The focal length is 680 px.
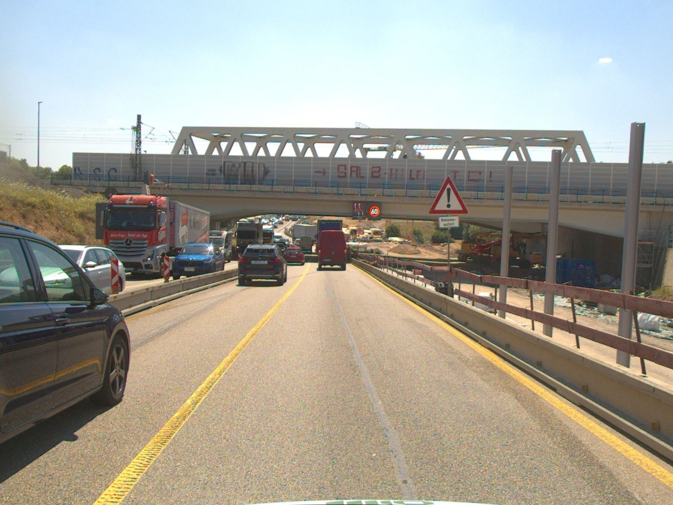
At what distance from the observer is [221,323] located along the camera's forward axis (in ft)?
45.3

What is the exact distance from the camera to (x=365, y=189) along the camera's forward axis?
7094 centimetres

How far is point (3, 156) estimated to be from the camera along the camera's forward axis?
69220mm

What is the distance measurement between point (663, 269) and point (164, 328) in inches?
2247

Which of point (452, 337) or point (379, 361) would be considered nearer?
point (379, 361)

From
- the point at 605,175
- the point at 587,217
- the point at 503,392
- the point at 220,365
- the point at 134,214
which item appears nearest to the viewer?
the point at 503,392

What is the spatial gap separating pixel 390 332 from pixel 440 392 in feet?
17.6

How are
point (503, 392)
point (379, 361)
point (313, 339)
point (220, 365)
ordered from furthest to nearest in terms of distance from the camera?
point (313, 339)
point (379, 361)
point (220, 365)
point (503, 392)

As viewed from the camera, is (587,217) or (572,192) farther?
(572,192)

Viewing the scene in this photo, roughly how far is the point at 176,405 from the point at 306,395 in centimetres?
138

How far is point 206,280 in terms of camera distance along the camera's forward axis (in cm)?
2511

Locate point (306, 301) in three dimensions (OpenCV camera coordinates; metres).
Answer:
(-0.87, 1.35, 19.40)

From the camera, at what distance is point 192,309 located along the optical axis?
16.7m

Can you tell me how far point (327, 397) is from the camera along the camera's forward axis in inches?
277

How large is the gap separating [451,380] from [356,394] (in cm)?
143

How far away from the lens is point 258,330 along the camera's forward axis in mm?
12659

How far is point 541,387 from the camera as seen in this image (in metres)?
7.70

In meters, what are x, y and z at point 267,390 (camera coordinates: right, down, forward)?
(-0.75, 1.42, 7.37)

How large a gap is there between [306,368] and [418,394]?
206cm

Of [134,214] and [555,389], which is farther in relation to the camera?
[134,214]

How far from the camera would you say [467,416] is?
6.39 metres

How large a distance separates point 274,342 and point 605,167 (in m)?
72.5

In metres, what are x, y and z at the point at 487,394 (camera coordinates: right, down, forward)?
(1.64, 1.46, 7.35)
